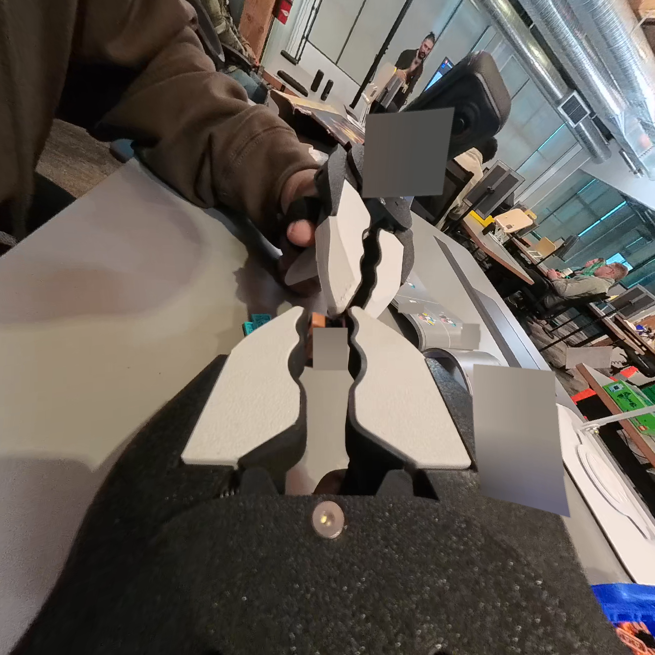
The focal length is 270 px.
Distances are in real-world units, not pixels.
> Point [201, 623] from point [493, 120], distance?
236 mm
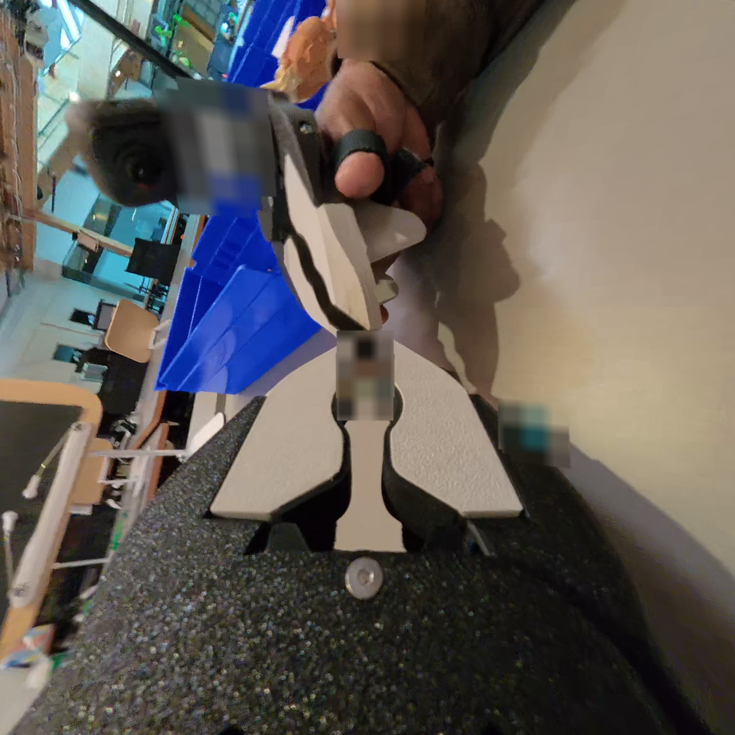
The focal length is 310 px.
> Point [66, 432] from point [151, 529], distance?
543 mm
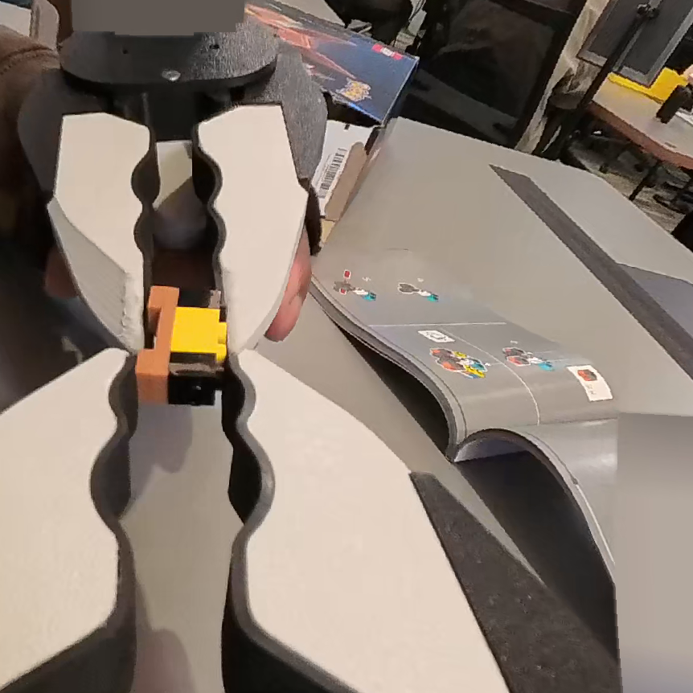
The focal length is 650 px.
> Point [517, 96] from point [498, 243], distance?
1873 mm
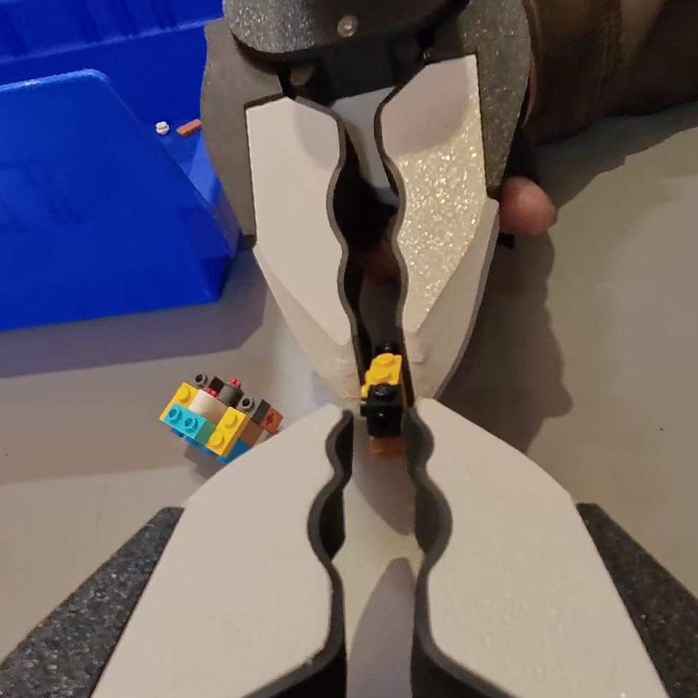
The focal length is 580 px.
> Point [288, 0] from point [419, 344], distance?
106 mm
